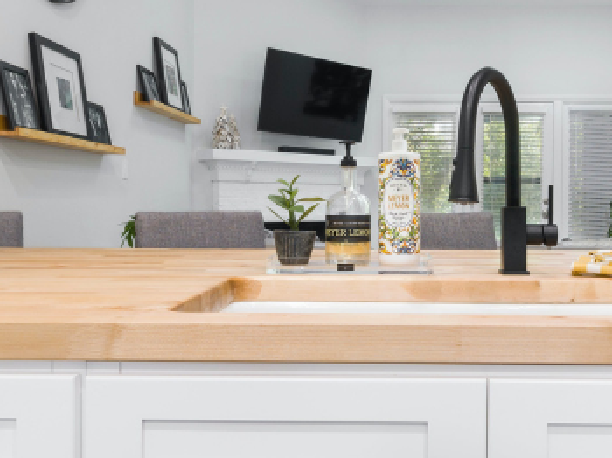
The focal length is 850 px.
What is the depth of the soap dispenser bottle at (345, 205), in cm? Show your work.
Endpoints: (348, 141), (347, 270)
True size ≈ 20.3 cm
Size in pixels = √((348 − 347)² + (270 − 141)²) = 129 px
Distance = focal length × true size ÷ size in pixels = 850 × 20.3 ÷ 129 = 133.8 cm
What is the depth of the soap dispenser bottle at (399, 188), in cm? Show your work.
Endpoints: (399, 127), (398, 264)
True size ≈ 21.2 cm
Size in pixels = √((399 − 398)² + (264 − 127)²) = 137 px
Distance = focal length × true size ÷ size in pixels = 850 × 21.2 ÷ 137 = 131.5 cm
